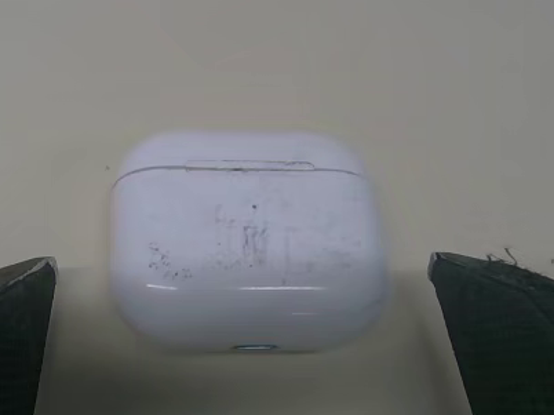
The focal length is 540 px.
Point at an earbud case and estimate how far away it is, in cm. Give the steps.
Pixel: (243, 240)
Edges: (111, 239), (382, 243)
Size in pixels = √((382 - 111)² + (243 - 239)²) = 271 px
Physical size ≈ 4.8 cm
Distance = focal length × physical size / size in pixels = 540 × 4.8 / 271 = 9.6 cm
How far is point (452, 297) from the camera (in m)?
0.089
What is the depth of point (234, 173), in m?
0.099
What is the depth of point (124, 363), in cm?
10.0
